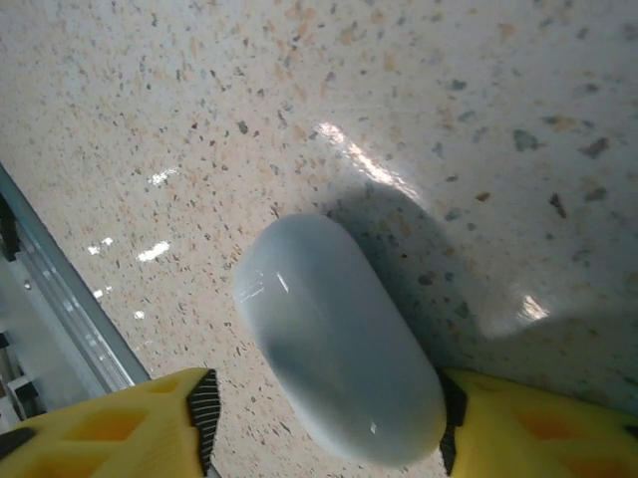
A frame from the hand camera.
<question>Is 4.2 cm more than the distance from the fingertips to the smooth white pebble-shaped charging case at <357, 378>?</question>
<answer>yes</answer>
